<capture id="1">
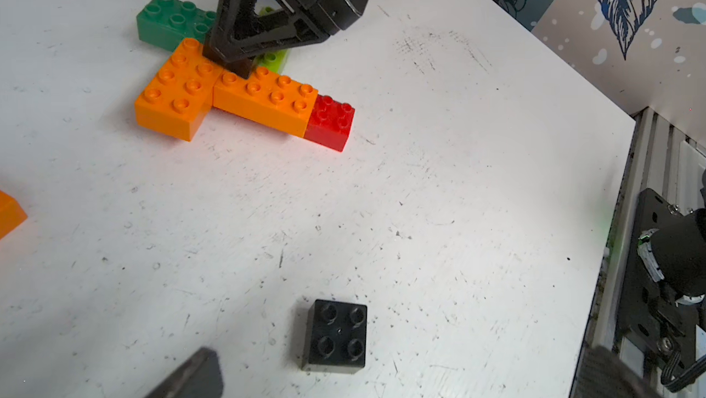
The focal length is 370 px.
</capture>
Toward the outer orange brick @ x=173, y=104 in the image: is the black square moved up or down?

up

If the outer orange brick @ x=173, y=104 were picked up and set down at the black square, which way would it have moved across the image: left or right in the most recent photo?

right

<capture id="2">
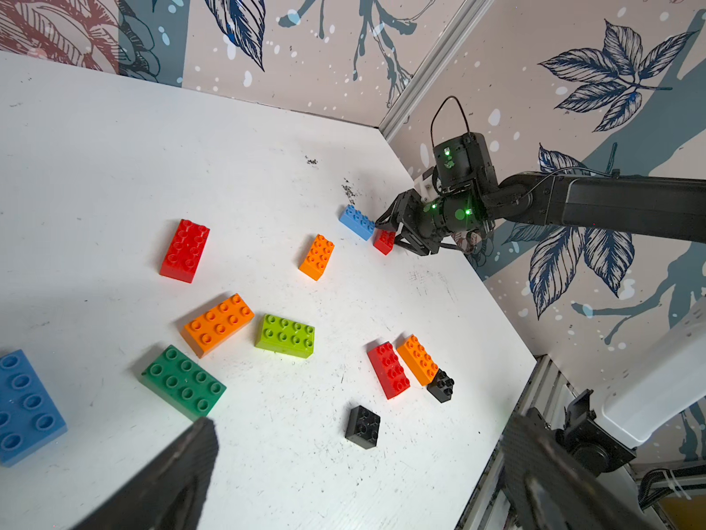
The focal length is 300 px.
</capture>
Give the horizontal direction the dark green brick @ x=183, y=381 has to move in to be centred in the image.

right

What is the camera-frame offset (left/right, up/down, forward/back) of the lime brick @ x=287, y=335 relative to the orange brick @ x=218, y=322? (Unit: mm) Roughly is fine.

61 right, 21 down and 37 forward

